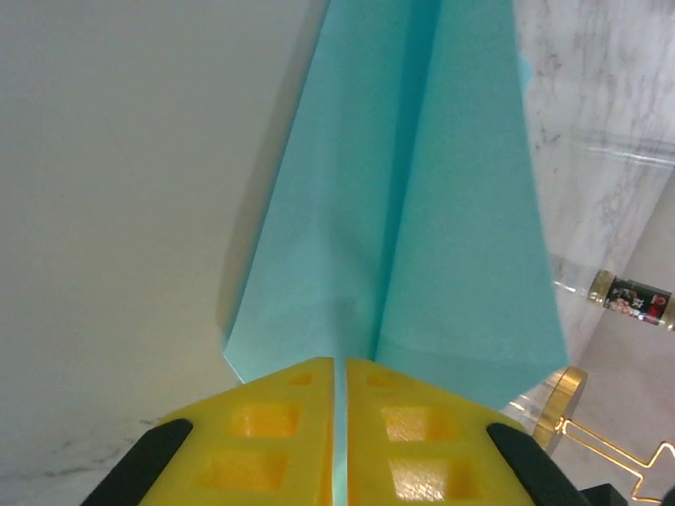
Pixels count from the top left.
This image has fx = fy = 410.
[request] Which of these two is further from the camera: pixel (x=243, y=170), pixel (x=496, y=181)?
[reply] pixel (x=496, y=181)
[request] Now find how far pixel (x=348, y=201) is from pixel (x=243, y=170). In cm, please. A rough figure will do. Number only.
[reply] 3
[request] Depth reading at pixel (x=147, y=417) in cm? A rough figure will do. Number only.
[reply] 8
[request] Can you measure pixel (x=496, y=181) to pixel (x=229, y=133) in cm? A rough figure will do. Number only.
[reply] 6
[request] Let me know whether pixel (x=229, y=133) is farther from the camera than 10 centimetres. Write 1 for yes and 0 for no.
[reply] 0
[request] Find the real distance, not the image one, between pixel (x=290, y=136) and pixel (x=508, y=429). In cm, please. A rough figure will do. Number only.
[reply] 7
